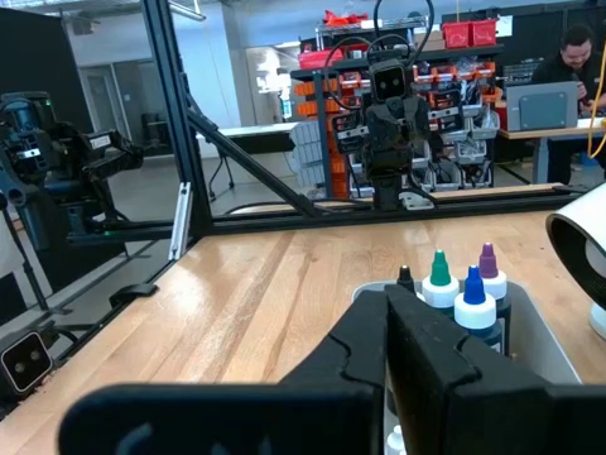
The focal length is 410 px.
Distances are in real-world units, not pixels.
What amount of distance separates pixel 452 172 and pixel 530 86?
22.62 inches

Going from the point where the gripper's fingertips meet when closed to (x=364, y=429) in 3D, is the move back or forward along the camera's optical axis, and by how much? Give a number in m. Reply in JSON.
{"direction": "back", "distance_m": 0.071}

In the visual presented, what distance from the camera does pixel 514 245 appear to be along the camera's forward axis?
0.57 metres

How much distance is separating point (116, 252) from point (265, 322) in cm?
312.0

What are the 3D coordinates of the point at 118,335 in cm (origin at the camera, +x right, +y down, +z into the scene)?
(-20.9, 12.4, 49.3)

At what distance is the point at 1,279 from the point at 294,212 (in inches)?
86.71

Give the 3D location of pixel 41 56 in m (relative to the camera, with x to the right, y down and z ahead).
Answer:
(-1.533, -1.009, 2.601)

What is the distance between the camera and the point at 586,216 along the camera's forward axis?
30.4 cm

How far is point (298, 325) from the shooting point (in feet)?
1.50

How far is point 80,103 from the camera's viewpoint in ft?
9.47

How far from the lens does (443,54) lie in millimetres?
1991

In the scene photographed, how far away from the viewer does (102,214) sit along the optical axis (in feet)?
2.89

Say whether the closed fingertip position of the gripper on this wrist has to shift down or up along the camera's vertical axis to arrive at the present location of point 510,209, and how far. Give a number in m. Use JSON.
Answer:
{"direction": "up", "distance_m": 0.052}

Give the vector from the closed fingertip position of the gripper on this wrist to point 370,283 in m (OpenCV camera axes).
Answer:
(0.057, 0.046, 0.368)

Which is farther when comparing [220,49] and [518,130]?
[220,49]

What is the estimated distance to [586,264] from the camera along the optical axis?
1.163 feet

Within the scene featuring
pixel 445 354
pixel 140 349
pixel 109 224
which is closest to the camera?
pixel 445 354

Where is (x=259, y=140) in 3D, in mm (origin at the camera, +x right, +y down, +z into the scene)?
(-425, -871, 4242)

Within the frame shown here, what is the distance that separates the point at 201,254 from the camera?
0.71m

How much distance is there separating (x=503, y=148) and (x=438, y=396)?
2667 mm

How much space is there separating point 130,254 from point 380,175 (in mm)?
2976

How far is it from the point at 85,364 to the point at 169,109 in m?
0.46

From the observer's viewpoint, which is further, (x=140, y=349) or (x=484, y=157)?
(x=484, y=157)

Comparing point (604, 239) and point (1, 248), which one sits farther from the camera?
point (1, 248)

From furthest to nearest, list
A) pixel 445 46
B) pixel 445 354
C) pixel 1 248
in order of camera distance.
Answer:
1. pixel 1 248
2. pixel 445 46
3. pixel 445 354

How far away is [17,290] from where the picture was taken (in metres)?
2.42

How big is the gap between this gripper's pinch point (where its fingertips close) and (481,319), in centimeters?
19.6
